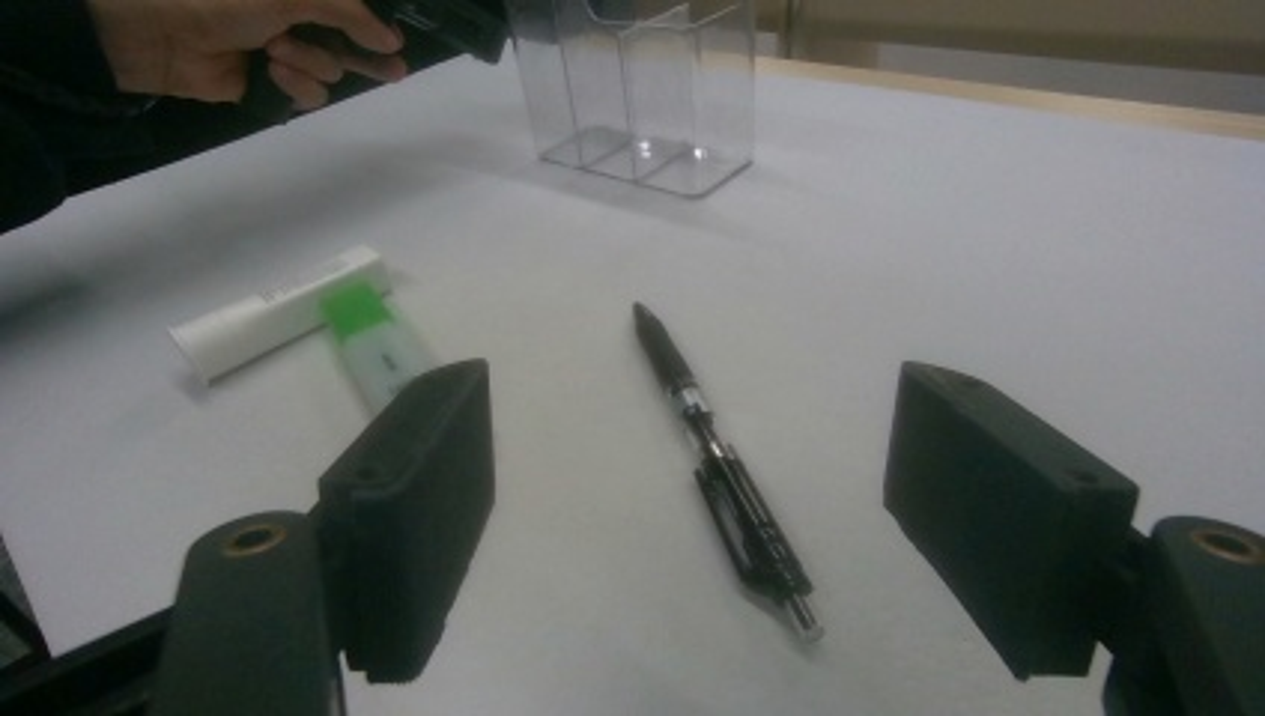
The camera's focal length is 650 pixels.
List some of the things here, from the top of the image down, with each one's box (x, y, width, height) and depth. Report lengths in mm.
- clear plastic organizer: [507, 0, 248, 197]; 319 mm
- white tube: [170, 248, 221, 137]; 259 mm
- green glue stick: [319, 280, 117, 135]; 244 mm
- black pen: [632, 304, 191, 337]; 174 mm

